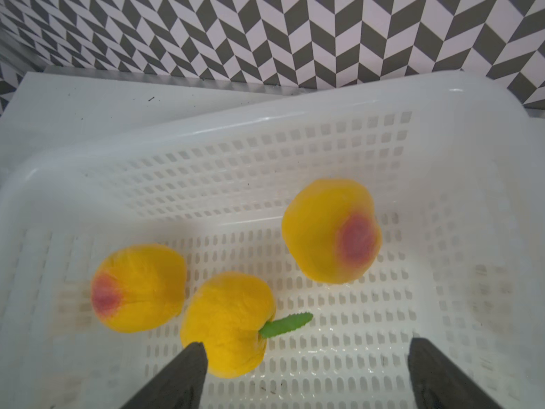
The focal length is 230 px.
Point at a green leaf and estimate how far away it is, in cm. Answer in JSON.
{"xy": [285, 325], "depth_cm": 19.4}
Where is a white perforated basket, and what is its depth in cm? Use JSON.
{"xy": [266, 122], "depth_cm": 15.5}
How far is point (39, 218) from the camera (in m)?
0.18
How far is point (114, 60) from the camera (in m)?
0.35
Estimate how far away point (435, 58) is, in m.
0.22
